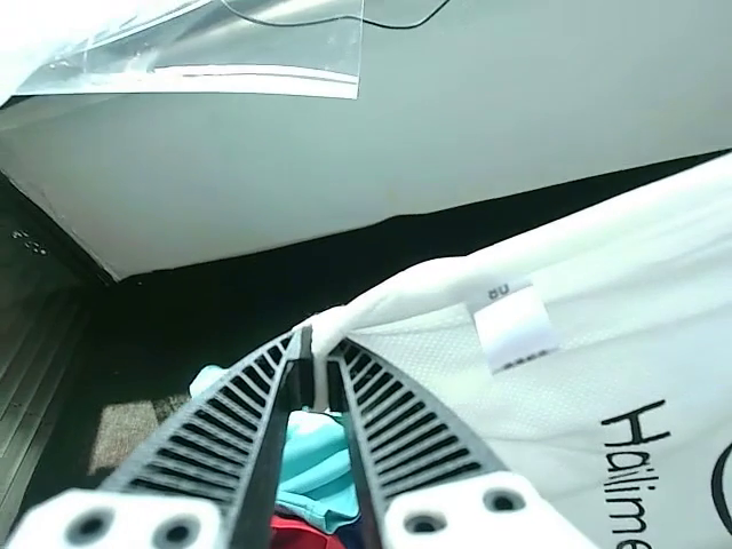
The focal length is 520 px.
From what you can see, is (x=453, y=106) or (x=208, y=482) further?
(x=453, y=106)

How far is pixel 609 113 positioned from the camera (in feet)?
1.628

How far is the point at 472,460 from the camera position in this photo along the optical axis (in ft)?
0.283

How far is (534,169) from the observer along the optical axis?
549 millimetres

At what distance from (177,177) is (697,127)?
0.538m

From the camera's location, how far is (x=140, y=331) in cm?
65.2

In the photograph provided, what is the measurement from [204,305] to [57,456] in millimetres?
222

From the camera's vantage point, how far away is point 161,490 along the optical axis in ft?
0.265

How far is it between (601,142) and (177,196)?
46.2 centimetres

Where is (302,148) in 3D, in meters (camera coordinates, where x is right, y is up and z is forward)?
(-0.067, 0.132, 0.546)

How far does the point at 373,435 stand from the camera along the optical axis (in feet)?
0.312

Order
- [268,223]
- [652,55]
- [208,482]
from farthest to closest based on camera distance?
[268,223]
[652,55]
[208,482]

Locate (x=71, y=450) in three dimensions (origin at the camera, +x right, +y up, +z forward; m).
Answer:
(-0.317, -0.191, 0.559)

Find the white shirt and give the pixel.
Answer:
[572, 378]

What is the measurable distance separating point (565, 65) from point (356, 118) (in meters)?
0.197

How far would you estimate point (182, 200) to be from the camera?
606 mm

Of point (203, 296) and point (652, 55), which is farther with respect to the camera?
point (203, 296)

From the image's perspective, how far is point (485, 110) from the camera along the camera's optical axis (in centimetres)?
50.1
